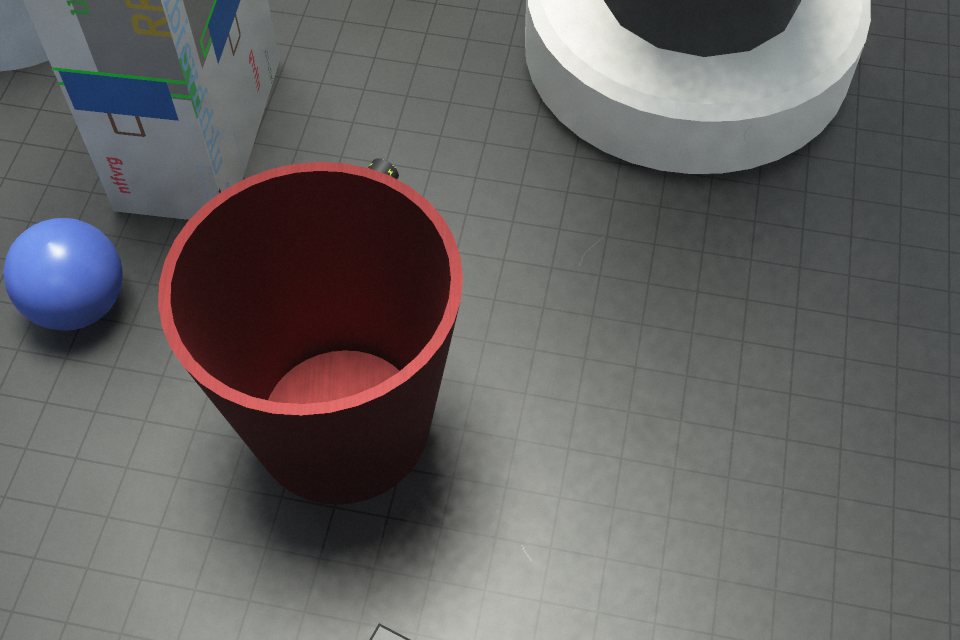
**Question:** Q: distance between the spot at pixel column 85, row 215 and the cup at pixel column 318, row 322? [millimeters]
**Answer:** 103 millimeters.

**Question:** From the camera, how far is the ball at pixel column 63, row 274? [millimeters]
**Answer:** 363 millimeters.

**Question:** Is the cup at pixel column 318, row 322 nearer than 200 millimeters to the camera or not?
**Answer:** No.

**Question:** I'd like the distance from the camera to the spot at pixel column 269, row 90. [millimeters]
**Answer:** 441 millimeters.

